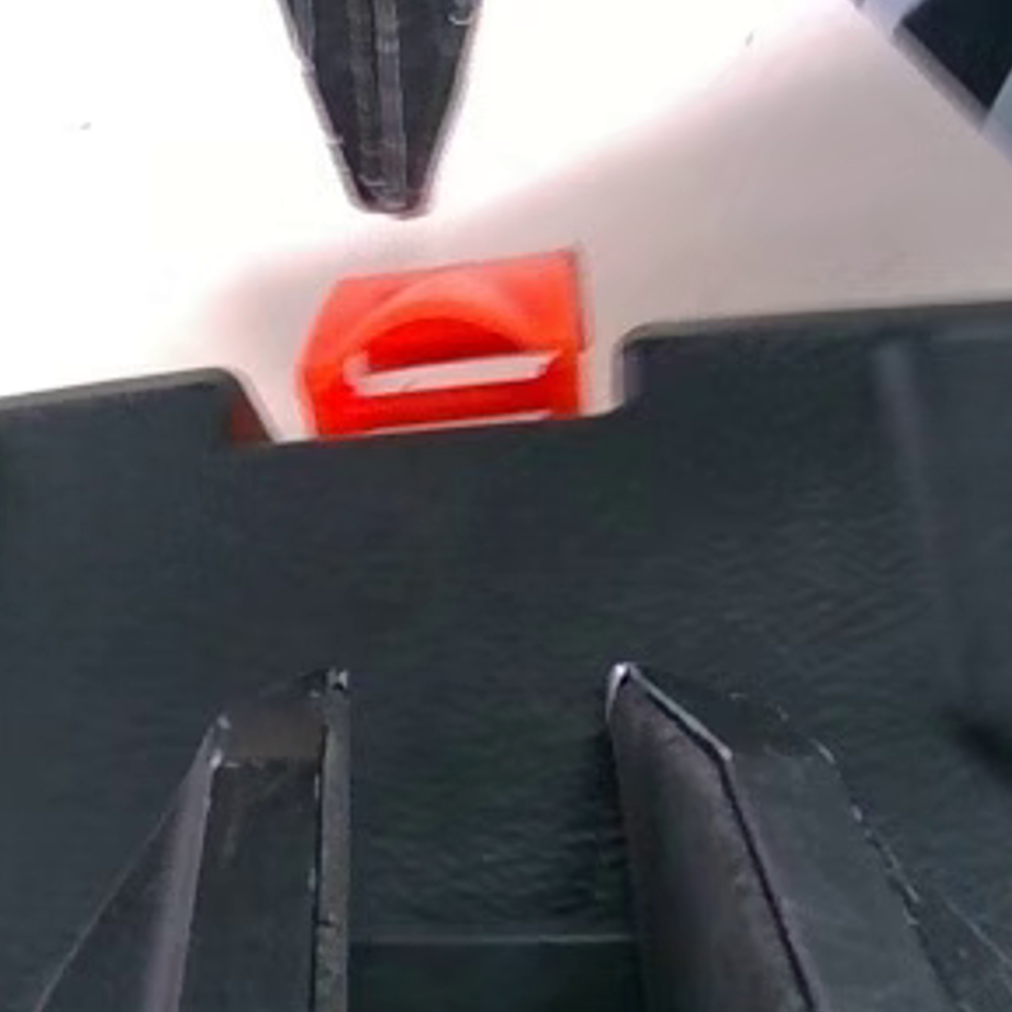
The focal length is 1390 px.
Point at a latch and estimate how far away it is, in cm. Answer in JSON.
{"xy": [442, 344], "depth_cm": 13.0}
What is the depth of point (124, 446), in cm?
13.6
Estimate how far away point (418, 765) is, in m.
0.10
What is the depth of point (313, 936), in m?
0.07
